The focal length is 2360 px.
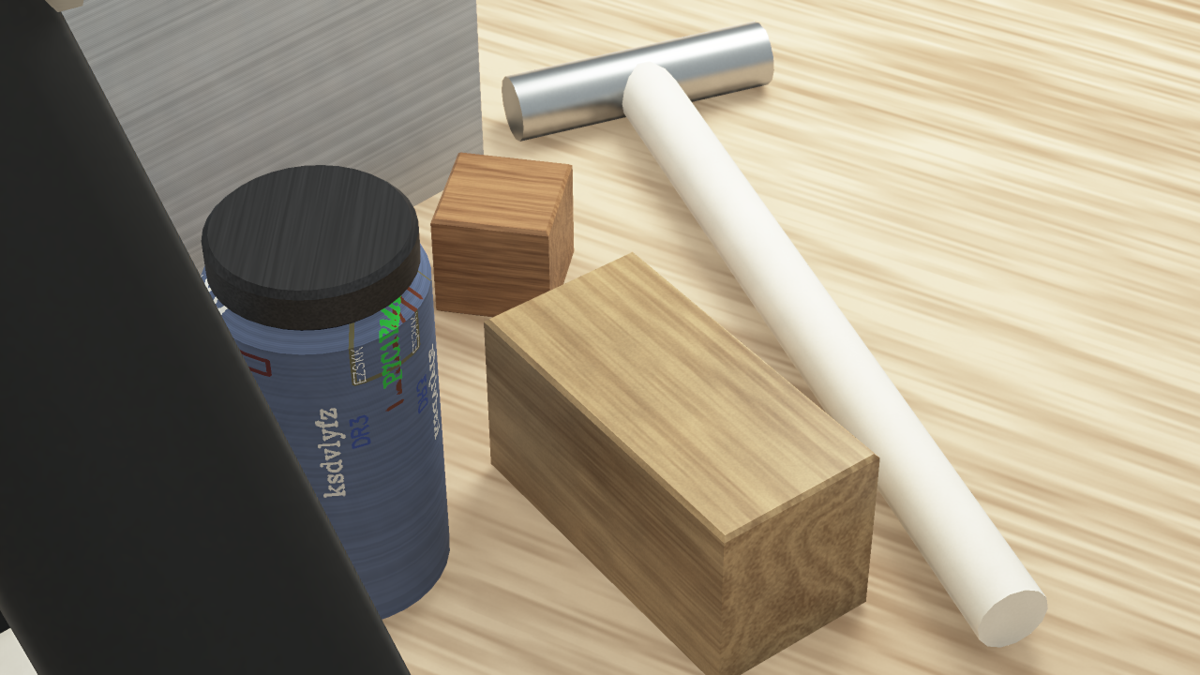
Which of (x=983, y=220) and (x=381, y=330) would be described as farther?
(x=983, y=220)

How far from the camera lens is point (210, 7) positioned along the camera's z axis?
80.6cm

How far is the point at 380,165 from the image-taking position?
0.905 m

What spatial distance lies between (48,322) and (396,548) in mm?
284

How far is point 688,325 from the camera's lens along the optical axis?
0.771 metres

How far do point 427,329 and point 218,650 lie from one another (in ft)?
0.743

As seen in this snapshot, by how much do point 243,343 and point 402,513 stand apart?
84 millimetres

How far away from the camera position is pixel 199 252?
85.9 centimetres

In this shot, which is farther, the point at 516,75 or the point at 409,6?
the point at 516,75

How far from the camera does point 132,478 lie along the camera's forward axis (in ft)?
1.575

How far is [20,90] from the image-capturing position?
1.528ft

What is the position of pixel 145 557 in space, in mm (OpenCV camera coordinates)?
(-93, 45, 484)

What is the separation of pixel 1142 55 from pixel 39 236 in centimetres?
64.8

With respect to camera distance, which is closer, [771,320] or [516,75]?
[771,320]

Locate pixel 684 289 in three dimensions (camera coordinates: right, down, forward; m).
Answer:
(0.032, -0.018, 0.891)

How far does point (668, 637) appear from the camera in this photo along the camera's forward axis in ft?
2.479

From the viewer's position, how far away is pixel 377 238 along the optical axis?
2.256 ft
